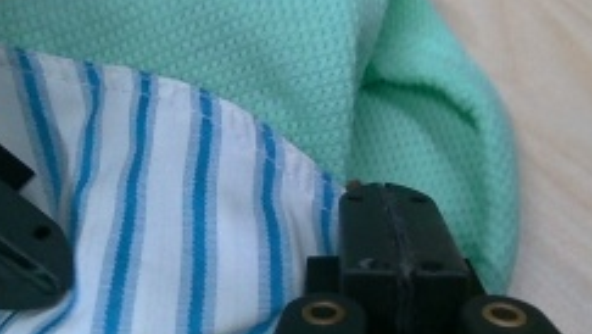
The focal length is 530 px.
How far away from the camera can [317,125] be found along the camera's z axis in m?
0.11

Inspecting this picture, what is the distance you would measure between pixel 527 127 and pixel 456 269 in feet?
0.27

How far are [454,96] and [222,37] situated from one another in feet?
0.18

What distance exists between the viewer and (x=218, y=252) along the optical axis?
0.340 feet

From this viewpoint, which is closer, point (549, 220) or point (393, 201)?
point (393, 201)

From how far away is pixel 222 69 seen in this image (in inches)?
4.72

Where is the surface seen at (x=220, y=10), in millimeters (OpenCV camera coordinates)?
(-18, -38, 133)

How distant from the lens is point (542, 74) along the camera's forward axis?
0.472ft

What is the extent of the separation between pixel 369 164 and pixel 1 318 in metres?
0.08

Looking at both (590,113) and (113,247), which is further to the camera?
(590,113)

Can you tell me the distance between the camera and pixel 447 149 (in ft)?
0.38

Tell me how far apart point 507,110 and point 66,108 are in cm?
10.9

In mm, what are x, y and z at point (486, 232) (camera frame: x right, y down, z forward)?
(40, 14, 109)

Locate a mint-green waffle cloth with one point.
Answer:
(300, 15)

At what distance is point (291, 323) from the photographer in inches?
2.50

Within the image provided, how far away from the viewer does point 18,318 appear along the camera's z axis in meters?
0.10

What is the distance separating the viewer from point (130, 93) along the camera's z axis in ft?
0.37

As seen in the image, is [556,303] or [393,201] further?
[556,303]
